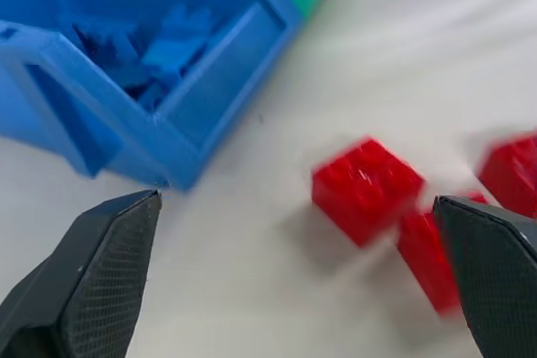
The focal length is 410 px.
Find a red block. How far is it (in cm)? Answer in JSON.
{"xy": [366, 187], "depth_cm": 15.4}
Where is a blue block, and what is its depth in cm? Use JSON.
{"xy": [21, 79], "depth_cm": 15.5}
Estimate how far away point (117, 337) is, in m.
0.074
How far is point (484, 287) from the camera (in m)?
0.080
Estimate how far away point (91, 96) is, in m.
0.142
